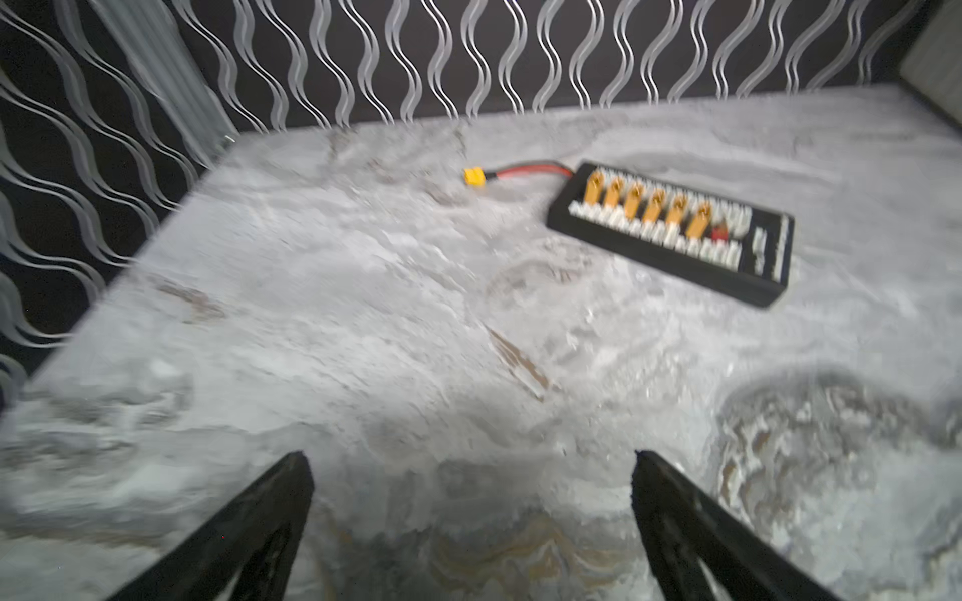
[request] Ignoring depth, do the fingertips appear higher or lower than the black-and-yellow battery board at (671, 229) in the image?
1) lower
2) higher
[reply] 1
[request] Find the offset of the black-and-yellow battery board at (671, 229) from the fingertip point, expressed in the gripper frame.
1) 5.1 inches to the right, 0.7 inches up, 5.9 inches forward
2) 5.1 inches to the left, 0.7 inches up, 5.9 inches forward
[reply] 1
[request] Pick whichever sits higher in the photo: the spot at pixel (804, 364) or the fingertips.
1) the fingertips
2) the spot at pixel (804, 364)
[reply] 2
